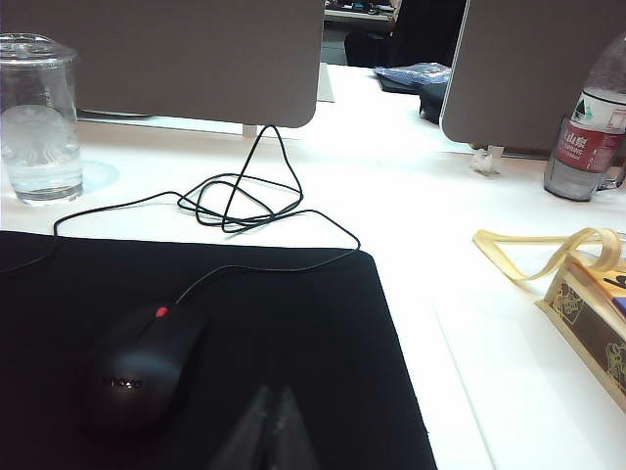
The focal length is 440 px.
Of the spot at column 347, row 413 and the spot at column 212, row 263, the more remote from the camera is the spot at column 212, row 263.
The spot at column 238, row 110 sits 686 mm from the camera.
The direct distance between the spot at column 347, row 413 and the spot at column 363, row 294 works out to 122 mm.
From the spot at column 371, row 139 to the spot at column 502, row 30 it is 247 mm.
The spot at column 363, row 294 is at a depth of 376 mm.
